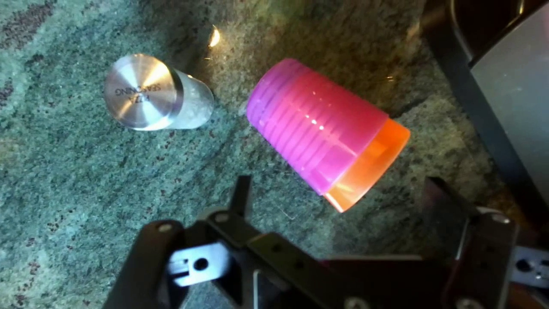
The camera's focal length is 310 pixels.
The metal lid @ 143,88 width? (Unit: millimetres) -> 46 mm.
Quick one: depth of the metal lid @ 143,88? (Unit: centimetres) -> 18.3 cm.
